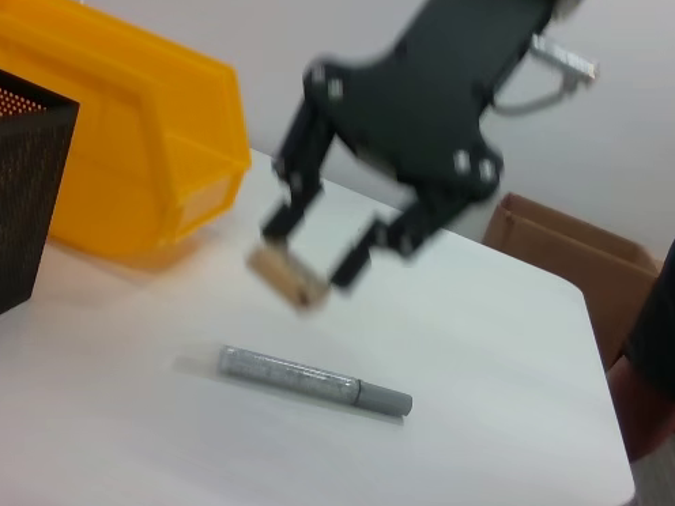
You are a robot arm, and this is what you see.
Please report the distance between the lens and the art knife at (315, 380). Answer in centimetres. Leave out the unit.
43.5
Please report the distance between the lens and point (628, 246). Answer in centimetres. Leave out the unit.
257.2
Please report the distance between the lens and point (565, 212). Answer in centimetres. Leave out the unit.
259.3
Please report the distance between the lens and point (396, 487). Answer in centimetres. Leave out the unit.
39.4
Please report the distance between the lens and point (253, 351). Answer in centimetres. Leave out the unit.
43.5
